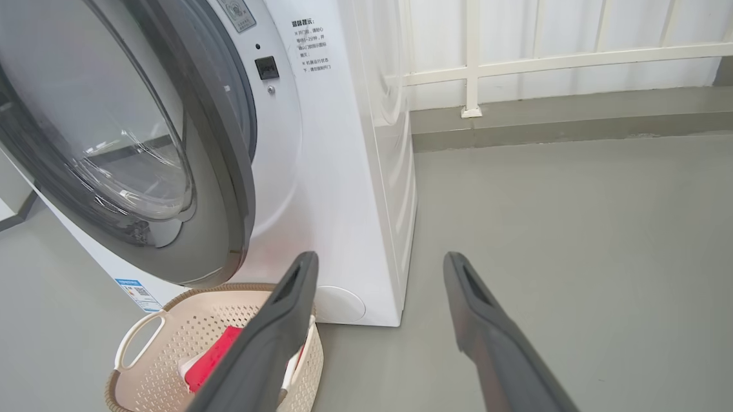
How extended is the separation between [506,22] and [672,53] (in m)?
0.57

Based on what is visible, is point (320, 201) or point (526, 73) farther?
point (526, 73)

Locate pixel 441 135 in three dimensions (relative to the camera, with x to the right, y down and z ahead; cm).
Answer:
(28.1, -26.4, 121.6)

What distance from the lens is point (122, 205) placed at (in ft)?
1.55

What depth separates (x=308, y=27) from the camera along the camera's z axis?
0.33 meters

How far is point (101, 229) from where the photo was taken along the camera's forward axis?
19.33 inches

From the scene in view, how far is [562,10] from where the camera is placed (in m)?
1.12

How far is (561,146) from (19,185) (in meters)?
2.54

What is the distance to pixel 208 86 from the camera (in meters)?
0.26

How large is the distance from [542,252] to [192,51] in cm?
74.4

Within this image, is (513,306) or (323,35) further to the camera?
(513,306)

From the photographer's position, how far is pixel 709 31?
1039mm

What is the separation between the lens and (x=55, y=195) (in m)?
0.49

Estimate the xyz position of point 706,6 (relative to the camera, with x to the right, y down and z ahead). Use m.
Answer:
(1.113, -0.662, 1.009)

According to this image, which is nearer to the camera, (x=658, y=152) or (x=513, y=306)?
(x=513, y=306)

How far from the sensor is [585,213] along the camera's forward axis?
0.80m

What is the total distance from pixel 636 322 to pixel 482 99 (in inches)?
42.10
